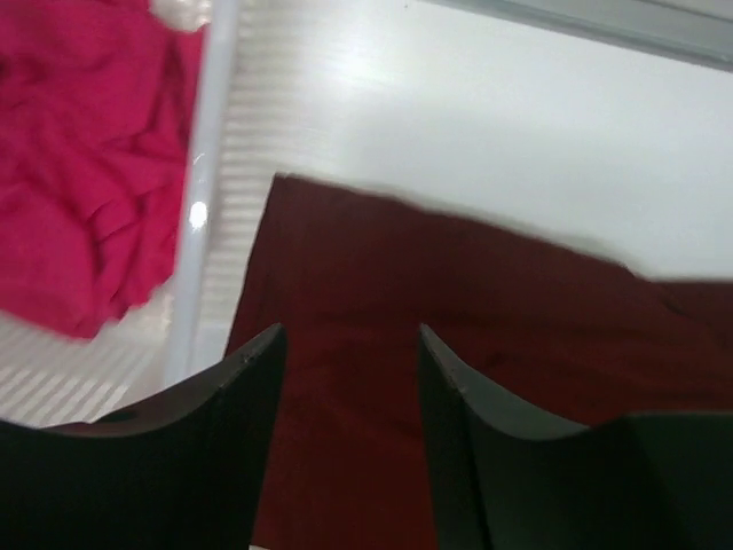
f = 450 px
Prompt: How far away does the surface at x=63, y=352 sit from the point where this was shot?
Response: It's about 355 millimeters away.

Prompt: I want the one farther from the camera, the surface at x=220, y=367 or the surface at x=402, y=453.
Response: Looks like the surface at x=402, y=453.

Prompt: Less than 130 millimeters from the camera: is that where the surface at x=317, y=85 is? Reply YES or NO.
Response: NO

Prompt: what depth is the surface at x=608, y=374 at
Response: Somewhere near 357 millimeters.

